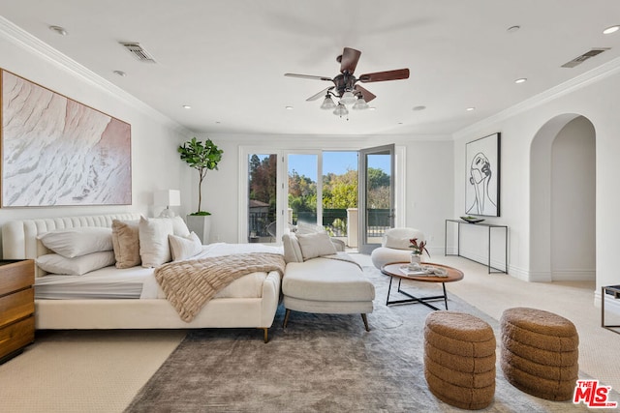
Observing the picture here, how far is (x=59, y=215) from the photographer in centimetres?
296

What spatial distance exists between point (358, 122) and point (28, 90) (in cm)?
439

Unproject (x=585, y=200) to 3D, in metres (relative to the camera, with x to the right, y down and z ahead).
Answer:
(4.13, -0.09, 4.34)

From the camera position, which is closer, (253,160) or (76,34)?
(76,34)

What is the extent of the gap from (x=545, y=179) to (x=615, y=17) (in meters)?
2.57

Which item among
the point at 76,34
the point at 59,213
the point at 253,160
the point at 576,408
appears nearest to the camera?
the point at 576,408

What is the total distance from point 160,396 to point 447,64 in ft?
12.4

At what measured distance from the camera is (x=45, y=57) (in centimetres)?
275

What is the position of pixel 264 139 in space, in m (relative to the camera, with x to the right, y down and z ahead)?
(-0.98, -1.45, 6.28)

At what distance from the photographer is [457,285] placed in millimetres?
4074

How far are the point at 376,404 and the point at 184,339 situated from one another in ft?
5.54

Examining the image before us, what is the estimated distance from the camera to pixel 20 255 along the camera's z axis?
7.78ft

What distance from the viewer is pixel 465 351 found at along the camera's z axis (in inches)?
64.9

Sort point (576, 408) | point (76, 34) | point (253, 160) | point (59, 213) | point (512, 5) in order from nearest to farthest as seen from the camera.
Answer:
point (576, 408) → point (512, 5) → point (76, 34) → point (59, 213) → point (253, 160)

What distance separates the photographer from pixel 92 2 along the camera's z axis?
2.09m

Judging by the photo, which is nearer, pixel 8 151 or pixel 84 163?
pixel 8 151

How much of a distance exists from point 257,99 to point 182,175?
8.78 feet

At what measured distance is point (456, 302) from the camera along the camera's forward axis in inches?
133

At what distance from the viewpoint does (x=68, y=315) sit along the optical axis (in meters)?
2.39

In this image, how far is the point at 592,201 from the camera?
171 inches

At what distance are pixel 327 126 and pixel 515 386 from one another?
4.71 meters

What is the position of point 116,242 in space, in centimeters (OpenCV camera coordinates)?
(-189, 35, 283)

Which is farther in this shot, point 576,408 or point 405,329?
point 405,329
